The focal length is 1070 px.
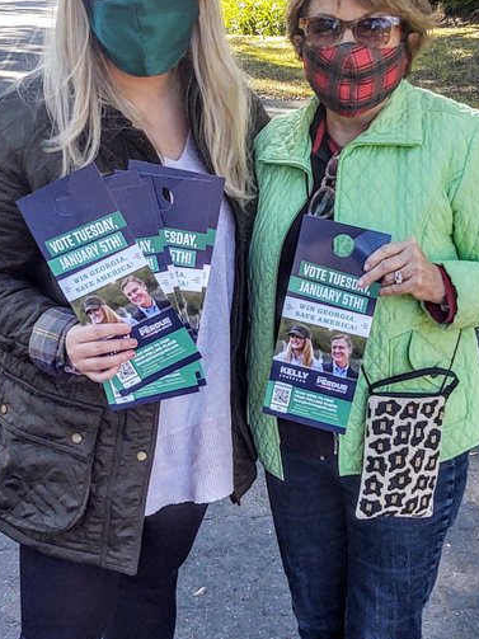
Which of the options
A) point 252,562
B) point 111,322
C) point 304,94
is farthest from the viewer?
point 304,94

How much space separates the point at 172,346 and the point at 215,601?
179 cm

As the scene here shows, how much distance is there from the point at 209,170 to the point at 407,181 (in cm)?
43

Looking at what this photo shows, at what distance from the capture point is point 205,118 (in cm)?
231

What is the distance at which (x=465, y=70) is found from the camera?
46.0 ft

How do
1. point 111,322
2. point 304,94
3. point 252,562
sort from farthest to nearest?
point 304,94, point 252,562, point 111,322

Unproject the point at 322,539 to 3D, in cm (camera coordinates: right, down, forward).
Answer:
(19, 49, 239)

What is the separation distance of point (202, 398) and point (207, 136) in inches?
22.1

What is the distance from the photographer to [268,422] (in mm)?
2360

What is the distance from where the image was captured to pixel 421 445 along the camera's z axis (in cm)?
218

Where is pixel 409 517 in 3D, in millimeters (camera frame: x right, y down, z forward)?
(361, 420, 2246)

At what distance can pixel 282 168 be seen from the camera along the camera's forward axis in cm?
230

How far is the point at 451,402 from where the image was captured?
2.28 m

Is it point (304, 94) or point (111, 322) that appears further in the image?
point (304, 94)

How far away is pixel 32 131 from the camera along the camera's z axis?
2.11 m

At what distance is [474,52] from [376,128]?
13515 mm

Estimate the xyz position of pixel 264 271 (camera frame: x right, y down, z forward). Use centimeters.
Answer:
(5, -10, 226)

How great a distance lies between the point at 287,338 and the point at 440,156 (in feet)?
1.59

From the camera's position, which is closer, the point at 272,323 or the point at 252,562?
the point at 272,323

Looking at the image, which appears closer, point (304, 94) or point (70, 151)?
point (70, 151)

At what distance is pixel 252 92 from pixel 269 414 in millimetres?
805

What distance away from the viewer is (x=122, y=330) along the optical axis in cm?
194

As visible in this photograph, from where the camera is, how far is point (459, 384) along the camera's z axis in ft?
7.53
